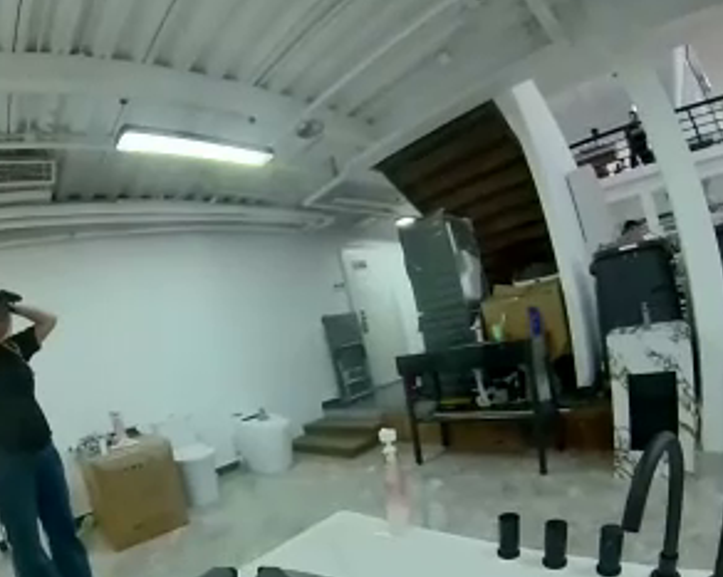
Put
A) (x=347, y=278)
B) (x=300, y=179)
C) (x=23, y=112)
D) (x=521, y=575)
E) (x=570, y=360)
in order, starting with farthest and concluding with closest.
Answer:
(x=347, y=278)
(x=300, y=179)
(x=570, y=360)
(x=23, y=112)
(x=521, y=575)

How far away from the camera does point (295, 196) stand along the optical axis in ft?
14.43

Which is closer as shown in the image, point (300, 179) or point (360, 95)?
point (360, 95)

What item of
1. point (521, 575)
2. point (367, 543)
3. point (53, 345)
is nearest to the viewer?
point (521, 575)

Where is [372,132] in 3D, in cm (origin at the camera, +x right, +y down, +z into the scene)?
(13.5, -136.6, 339.2)

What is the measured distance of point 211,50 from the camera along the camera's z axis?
2.00 meters

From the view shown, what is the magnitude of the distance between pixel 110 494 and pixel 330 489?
1546 millimetres

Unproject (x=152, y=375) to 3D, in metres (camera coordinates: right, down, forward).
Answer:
(-1.772, 0.695, 2.794)

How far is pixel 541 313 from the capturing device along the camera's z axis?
2732mm

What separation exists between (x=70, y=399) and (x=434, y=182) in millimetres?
3946

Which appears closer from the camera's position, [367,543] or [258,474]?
[367,543]

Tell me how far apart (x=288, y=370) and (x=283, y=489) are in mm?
1597

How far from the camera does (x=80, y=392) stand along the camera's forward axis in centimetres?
228.7

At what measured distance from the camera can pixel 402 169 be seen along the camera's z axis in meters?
3.94

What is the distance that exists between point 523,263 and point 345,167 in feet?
7.52

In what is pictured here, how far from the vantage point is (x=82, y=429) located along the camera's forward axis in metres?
2.21

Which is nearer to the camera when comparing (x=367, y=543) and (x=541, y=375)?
(x=367, y=543)

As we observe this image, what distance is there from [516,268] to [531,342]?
235.3 cm

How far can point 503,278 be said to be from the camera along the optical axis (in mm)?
4560

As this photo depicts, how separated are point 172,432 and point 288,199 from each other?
2.92m

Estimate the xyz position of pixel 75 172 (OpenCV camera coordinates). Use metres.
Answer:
(-2.133, -1.055, 2.415)

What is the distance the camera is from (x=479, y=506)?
189.4 centimetres

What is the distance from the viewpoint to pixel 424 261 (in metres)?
3.48
